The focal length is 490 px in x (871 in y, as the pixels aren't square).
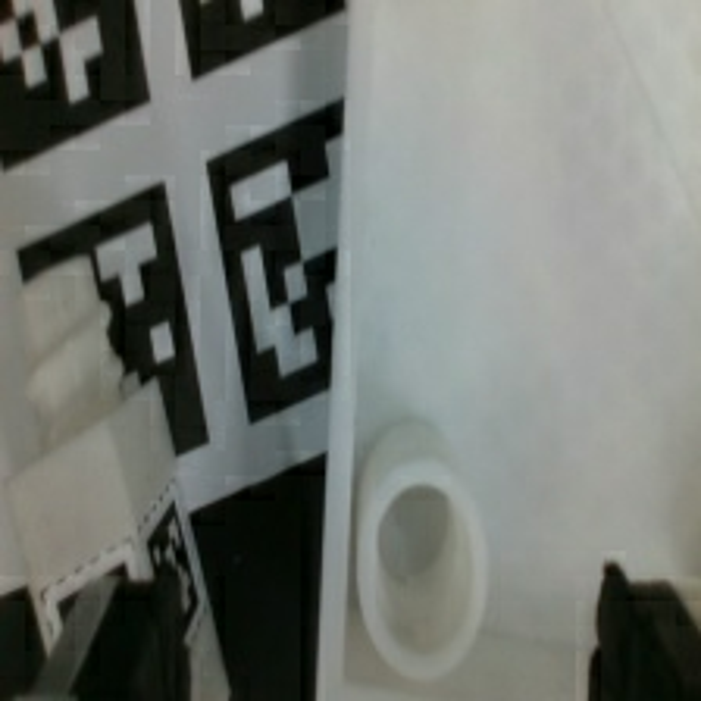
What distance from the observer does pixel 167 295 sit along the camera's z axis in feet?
0.505

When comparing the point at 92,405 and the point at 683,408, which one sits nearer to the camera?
the point at 92,405

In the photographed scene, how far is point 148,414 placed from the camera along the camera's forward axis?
0.146m

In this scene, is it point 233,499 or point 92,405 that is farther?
point 233,499

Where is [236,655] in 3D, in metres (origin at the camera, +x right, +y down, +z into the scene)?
(-0.039, 0.057, 0.162)

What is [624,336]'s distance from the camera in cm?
15.2

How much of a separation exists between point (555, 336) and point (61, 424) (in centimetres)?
14.1

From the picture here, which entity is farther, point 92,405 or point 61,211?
point 61,211

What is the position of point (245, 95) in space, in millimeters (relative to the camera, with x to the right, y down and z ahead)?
(-33, -43, 150)

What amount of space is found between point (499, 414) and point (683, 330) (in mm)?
58

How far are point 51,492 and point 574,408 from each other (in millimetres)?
149

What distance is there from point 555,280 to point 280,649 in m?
0.109

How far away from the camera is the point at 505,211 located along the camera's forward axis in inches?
5.95

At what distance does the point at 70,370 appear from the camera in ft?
0.426

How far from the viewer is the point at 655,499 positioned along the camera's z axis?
156mm

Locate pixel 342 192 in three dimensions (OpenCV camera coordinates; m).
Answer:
(-0.004, -0.026, 0.151)

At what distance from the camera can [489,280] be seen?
0.152m

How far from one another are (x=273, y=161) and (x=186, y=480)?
6.3 cm

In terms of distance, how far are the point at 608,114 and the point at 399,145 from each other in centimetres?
6.3

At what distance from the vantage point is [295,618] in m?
0.161

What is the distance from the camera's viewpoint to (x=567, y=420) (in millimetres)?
154
